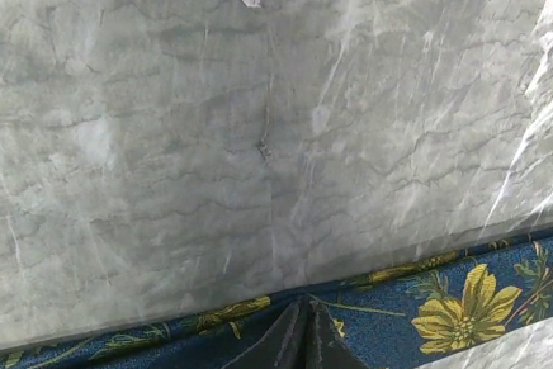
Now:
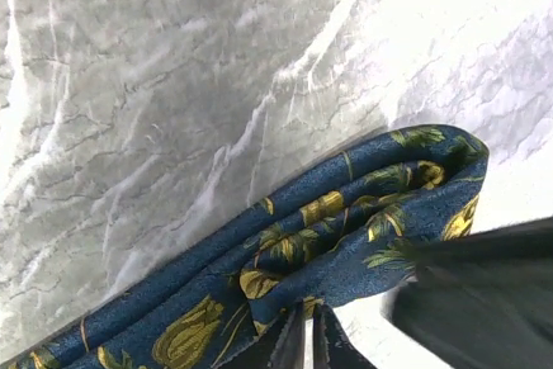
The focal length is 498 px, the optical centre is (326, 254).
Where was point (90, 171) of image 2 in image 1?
out of view
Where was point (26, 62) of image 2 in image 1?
out of view
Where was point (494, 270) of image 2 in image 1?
out of view
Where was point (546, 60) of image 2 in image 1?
out of view
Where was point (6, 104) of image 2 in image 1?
out of view
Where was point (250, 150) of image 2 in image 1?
out of view
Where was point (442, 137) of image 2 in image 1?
out of view
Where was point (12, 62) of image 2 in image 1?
out of view
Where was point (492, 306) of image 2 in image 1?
out of view
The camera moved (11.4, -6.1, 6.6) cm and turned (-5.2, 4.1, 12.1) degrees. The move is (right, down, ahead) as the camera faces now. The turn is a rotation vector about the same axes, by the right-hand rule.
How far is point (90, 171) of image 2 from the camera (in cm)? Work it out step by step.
Same point in image 1: out of view, so can't triangulate
Depth by eye ≈ 10.7 cm
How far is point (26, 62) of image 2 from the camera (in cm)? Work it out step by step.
Same point in image 1: out of view, so can't triangulate
Depth by eye ≈ 9.2 cm
